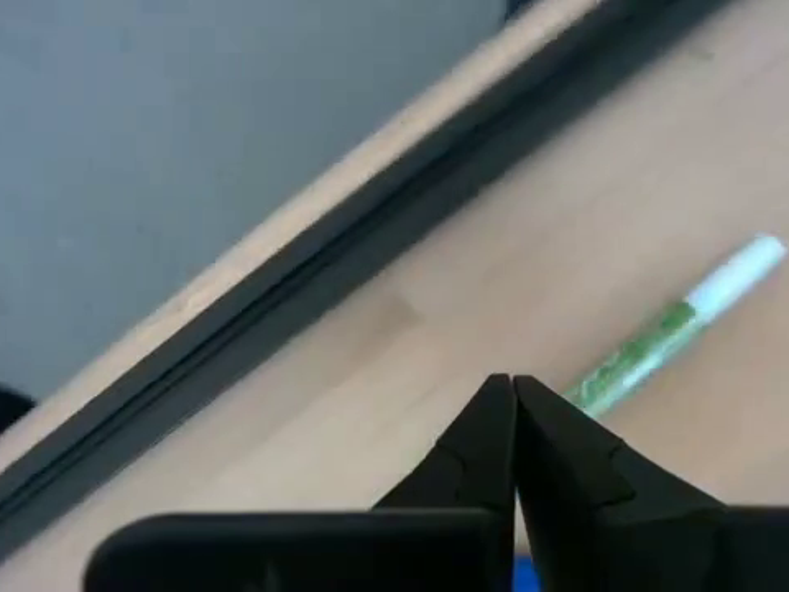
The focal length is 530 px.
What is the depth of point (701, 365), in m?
0.151
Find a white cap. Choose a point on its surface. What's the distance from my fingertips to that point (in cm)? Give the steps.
Where the fingertips would meet: pixel (505, 394), depth ≈ 11.0 cm
White cap: pixel (735, 280), depth ≈ 14.7 cm
Forward = object depth − fingertip depth = 14.7 − 11.0 = 3.7 cm
Right of the fingertips ≈ 6.7 cm
Down from the fingertips ≈ -2.5 cm
Distance = √(forward² + right² + down²) = √(3.7² + 6.7² + (-2.5)²) = 8.1 cm
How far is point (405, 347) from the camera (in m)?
0.155
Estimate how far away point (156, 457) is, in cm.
16.2
